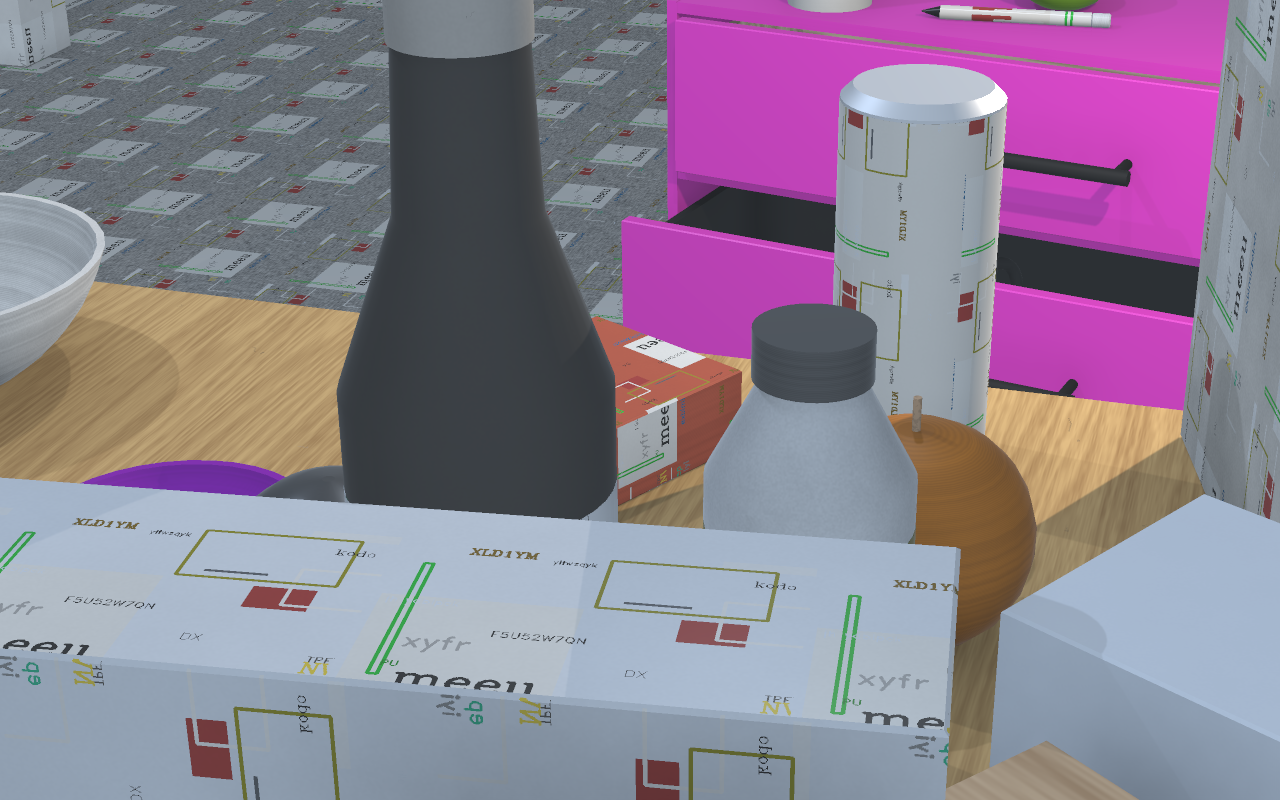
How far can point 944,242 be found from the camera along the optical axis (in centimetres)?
65.5

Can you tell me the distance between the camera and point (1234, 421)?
65.1cm

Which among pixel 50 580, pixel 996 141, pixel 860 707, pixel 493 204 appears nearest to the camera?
pixel 860 707

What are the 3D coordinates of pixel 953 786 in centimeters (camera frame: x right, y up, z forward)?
(7.0, -8.6, 46.3)

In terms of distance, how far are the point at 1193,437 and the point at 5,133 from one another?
3.152 metres

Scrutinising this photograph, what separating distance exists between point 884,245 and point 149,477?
24.9 cm

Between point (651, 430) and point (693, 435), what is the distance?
0.022m

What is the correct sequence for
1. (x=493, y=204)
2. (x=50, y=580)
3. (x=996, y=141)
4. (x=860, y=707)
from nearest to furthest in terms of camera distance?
(x=860, y=707) → (x=50, y=580) → (x=493, y=204) → (x=996, y=141)

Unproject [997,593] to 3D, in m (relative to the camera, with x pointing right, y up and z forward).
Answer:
(0.100, -0.054, 0.578)

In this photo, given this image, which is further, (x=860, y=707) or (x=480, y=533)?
(x=480, y=533)

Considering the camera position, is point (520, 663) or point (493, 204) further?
point (493, 204)

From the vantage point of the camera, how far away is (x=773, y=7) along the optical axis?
158.9 centimetres

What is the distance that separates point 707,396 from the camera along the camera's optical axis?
70.5 centimetres

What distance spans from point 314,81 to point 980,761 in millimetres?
3403

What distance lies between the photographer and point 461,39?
400mm

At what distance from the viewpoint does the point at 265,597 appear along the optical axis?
1.097 feet

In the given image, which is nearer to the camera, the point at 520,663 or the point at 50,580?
the point at 520,663

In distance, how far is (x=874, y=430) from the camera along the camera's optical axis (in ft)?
1.629

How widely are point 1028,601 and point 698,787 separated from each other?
0.685 ft

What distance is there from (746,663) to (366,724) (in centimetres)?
5.8

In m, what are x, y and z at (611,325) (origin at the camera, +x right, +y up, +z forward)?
(-0.010, 0.027, 0.750)

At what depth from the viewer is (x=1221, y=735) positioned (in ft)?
1.504

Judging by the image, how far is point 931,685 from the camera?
30.9 cm
